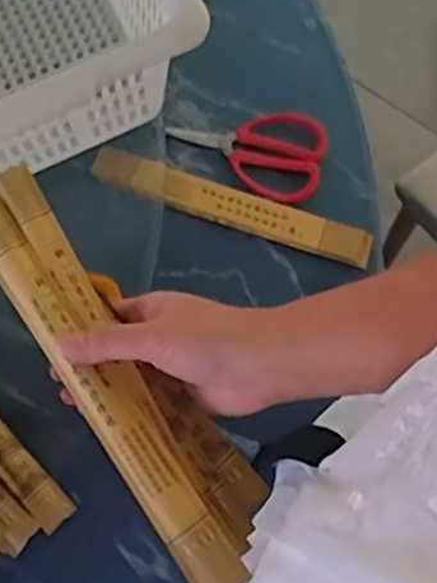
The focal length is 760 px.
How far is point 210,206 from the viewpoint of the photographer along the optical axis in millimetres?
719

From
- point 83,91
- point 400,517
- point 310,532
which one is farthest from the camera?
point 83,91

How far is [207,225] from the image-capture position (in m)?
0.722

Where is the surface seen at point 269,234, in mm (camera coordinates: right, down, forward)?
(48, -54, 715)

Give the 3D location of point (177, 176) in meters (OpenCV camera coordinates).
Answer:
(-0.039, -0.112, 0.731)

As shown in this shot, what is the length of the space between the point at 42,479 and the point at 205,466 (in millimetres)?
232

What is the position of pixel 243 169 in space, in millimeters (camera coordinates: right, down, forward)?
(25, -118, 730)

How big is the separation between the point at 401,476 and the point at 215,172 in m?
0.482

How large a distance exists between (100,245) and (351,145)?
26.7cm

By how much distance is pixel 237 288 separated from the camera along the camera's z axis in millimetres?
715

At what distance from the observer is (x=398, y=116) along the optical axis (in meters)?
1.625

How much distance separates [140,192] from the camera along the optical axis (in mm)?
725

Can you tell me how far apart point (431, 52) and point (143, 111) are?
1.131m

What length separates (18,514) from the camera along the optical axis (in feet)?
2.008

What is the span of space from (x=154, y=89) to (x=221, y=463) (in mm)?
366

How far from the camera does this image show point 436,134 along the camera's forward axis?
161.8cm

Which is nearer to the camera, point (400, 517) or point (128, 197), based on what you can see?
point (400, 517)

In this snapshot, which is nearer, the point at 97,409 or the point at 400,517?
the point at 400,517

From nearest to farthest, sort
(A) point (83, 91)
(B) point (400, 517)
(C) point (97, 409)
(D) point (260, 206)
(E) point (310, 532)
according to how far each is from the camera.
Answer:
1. (B) point (400, 517)
2. (E) point (310, 532)
3. (C) point (97, 409)
4. (A) point (83, 91)
5. (D) point (260, 206)

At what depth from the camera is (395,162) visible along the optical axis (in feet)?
5.357

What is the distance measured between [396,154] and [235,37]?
0.932 metres

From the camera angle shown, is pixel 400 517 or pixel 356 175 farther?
pixel 356 175

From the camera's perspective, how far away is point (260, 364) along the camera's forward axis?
0.416 metres
